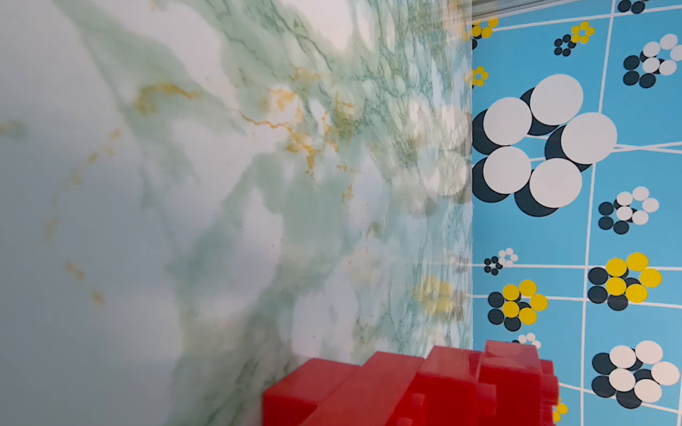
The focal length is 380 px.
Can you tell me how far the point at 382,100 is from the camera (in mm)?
214

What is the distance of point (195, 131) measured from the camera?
0.088m

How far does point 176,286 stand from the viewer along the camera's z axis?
0.267ft

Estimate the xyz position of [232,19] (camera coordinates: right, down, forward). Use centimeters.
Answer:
(-2.8, -4.7, 10.0)

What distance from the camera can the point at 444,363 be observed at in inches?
5.11

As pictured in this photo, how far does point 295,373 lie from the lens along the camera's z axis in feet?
0.395

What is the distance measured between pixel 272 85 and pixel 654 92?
0.679 metres

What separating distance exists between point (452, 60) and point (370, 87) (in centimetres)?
28.8

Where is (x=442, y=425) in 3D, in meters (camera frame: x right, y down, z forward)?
(0.032, 0.063, 0.116)

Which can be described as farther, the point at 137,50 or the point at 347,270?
the point at 347,270

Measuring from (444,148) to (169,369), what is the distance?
1.182 ft

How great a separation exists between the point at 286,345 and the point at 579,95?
667 millimetres

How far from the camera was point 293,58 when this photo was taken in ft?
0.422

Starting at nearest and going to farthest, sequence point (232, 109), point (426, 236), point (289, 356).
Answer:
point (232, 109) < point (289, 356) < point (426, 236)

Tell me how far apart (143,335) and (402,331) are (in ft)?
0.660

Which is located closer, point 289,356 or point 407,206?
point 289,356

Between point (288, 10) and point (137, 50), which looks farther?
point (288, 10)

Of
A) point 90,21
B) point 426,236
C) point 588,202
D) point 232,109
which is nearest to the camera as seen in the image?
point 90,21

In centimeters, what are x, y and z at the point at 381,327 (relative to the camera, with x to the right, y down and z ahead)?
(2.3, 6.1, 21.0)

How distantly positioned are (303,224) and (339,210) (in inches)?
1.24

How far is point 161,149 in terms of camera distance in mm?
79

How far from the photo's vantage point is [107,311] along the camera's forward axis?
6.7 cm

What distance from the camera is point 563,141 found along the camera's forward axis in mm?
620
